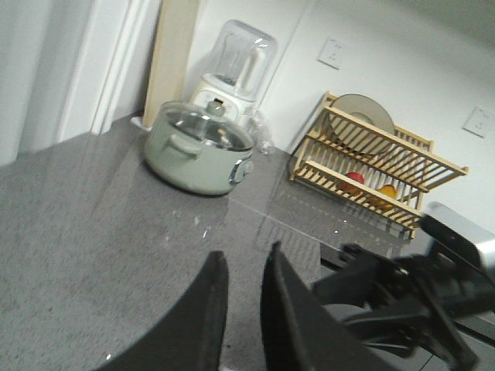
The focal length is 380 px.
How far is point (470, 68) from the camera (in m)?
1.230
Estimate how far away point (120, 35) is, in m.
0.866
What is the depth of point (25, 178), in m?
0.692
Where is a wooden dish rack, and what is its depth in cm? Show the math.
Location: (407, 165)
Edge pixels: (306, 133), (426, 192)
Span in the image = √((426 - 306)² + (192 - 133)²) = 134 px
Real span ≈ 44.0 cm
Depth = focal length × real span / span in the image = 380 × 44.0 / 134 = 124.8 cm
